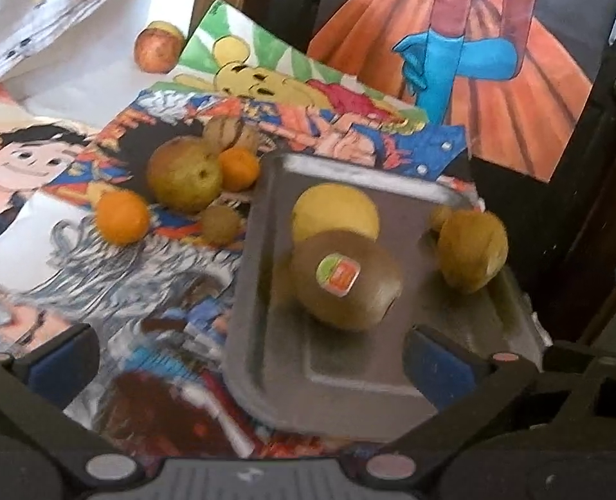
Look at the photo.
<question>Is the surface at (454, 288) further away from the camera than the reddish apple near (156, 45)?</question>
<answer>No</answer>
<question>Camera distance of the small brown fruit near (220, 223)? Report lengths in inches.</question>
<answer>Looks like 12.0in.</answer>
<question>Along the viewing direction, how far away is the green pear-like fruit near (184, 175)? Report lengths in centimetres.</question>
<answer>The camera is 29.8cm from the green pear-like fruit near (184, 175).</answer>
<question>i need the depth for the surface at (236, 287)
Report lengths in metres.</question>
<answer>About 0.266m.</answer>
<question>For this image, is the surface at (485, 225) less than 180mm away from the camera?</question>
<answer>No</answer>
